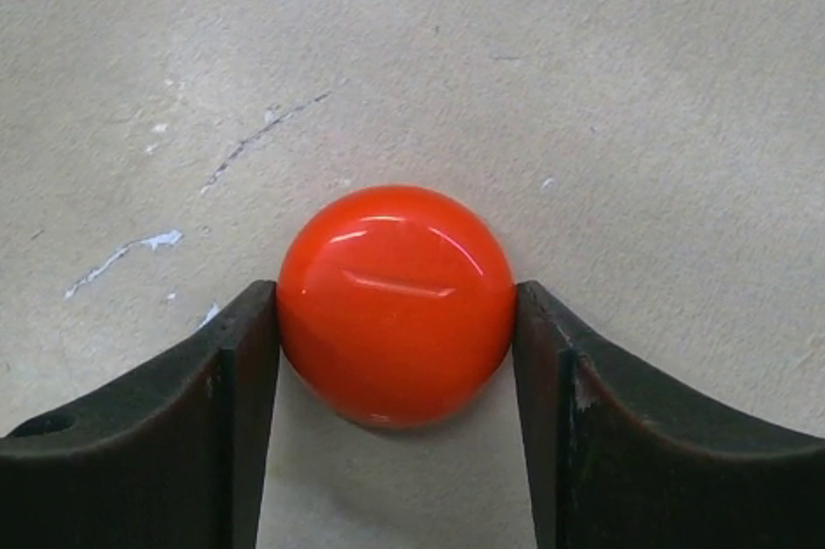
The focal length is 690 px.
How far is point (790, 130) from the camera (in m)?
0.153
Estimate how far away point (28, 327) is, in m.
0.156
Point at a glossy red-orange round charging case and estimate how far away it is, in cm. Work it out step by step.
Position in the image: (394, 301)
Edges: (396, 186), (396, 427)
Span in pixels = 427 − 186 = 241 px
Real span ≈ 4.8 cm
Depth = focal length × real span ÷ span in pixels = 690 × 4.8 ÷ 241 = 13.7 cm
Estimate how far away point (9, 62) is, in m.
0.155
